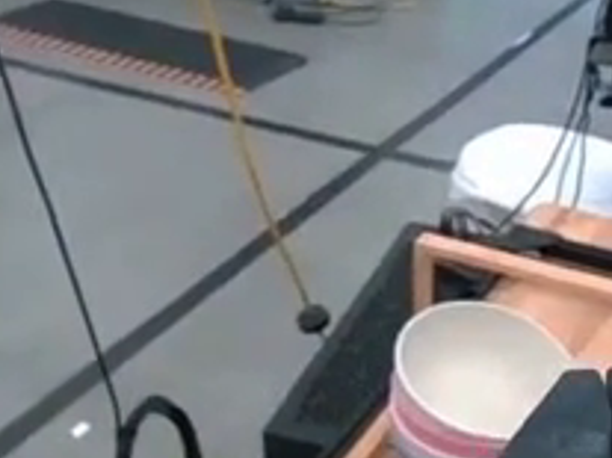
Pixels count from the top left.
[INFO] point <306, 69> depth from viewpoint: 3.71 metres
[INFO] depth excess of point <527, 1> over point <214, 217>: 1.48 metres
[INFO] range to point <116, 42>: 3.93 metres
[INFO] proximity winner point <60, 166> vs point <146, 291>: point <146, 291>
